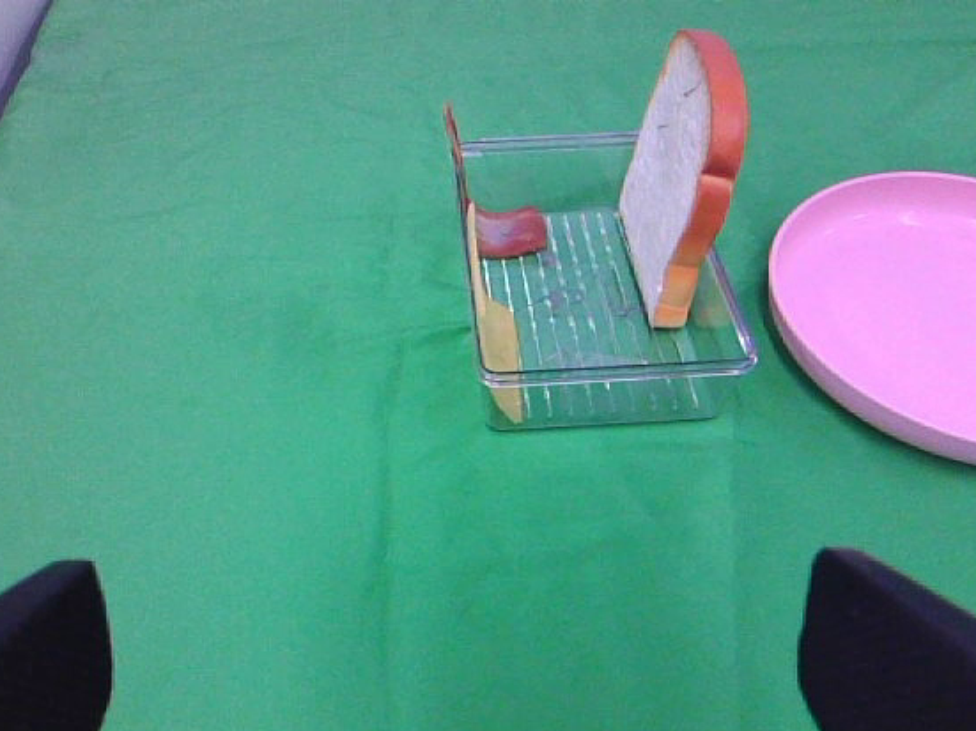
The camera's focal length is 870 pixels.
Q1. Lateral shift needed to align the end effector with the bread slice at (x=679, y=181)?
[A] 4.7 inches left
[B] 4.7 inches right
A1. B

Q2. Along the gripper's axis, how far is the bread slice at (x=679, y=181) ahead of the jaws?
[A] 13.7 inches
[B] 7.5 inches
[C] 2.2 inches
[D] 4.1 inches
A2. A

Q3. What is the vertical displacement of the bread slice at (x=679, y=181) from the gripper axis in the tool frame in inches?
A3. 0.5 inches up

